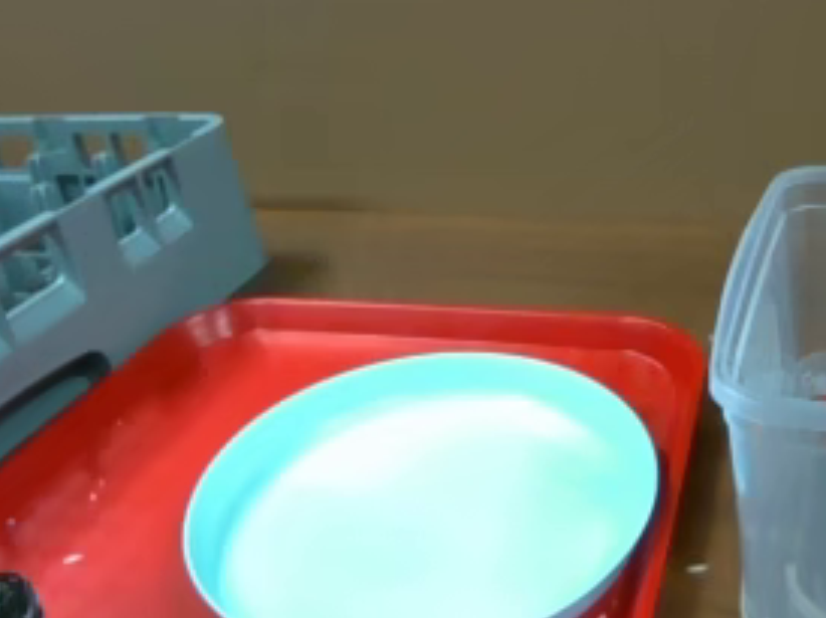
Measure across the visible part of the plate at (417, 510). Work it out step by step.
Physical size ≈ 17.9 cm
Edges: (184, 543), (654, 491)
Apparent size = √((654 − 184)² + (543 − 491)²) = 473 px
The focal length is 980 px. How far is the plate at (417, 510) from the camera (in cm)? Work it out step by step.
Distance = focal length × physical size / apparent size = 980 × 17.9 / 473 = 37.1 cm
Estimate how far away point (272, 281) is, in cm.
62.2
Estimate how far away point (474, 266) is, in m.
0.607
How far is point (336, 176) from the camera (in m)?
0.712
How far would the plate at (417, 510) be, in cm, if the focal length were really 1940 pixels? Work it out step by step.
Distance = focal length × physical size / apparent size = 1940 × 17.9 / 473 = 73.4 cm
